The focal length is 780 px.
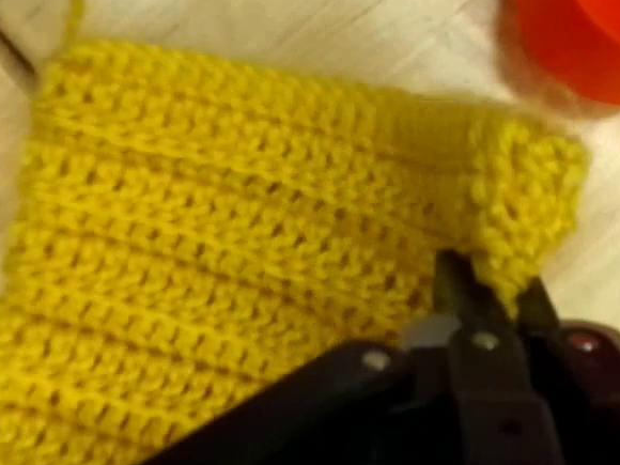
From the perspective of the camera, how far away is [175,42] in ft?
0.777

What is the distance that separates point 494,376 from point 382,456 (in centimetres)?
2.1

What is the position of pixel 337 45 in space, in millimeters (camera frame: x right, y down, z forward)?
(8, -56, 234)

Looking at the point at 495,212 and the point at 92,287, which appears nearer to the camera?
the point at 495,212

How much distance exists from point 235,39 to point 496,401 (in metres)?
0.163

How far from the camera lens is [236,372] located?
0.210 meters

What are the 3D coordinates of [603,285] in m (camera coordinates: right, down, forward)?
(0.088, 0.016, 0.230)

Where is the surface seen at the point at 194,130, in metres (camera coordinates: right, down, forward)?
(-0.032, -0.028, 0.219)

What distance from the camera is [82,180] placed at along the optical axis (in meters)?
0.222

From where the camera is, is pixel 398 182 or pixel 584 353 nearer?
pixel 584 353

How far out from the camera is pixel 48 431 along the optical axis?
21.6 cm

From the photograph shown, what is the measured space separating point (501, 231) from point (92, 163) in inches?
4.80

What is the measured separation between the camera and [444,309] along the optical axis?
0.508ft

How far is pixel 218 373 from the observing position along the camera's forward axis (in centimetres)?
21.2

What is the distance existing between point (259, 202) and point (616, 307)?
110 mm

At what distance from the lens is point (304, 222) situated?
210 mm

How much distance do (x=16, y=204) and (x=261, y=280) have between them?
0.082m

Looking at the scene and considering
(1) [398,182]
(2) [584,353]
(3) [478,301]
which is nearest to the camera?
(2) [584,353]

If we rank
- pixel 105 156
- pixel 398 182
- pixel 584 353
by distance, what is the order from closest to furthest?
1. pixel 584 353
2. pixel 398 182
3. pixel 105 156

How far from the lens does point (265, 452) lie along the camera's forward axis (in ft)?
0.325

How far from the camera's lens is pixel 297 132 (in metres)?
0.213

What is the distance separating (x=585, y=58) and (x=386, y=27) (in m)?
0.060
